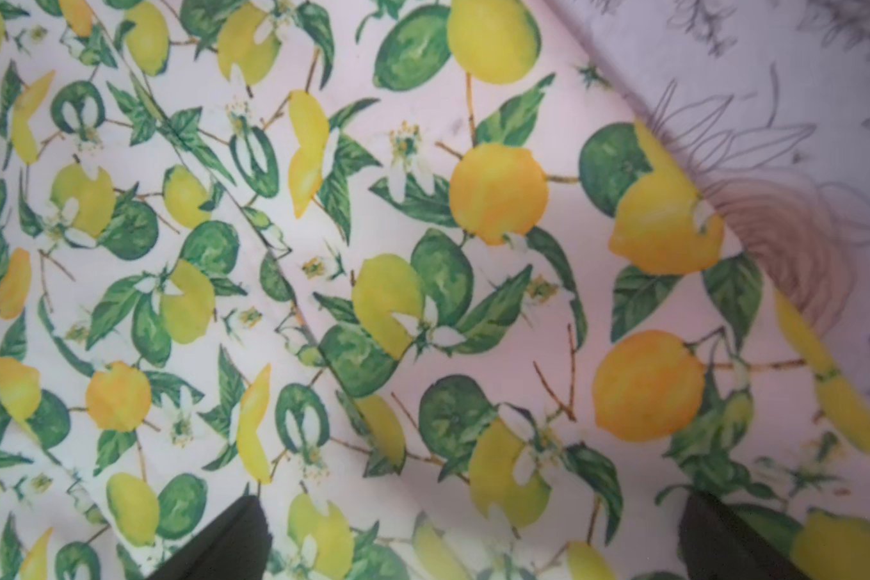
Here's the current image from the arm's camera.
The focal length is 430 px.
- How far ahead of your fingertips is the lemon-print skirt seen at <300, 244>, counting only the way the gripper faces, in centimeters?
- about 6 centimeters
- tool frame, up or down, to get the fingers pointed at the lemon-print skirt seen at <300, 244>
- up
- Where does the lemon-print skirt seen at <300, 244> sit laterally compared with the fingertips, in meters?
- left: 0.05 meters
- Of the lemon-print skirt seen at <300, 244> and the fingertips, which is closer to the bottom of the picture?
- the fingertips
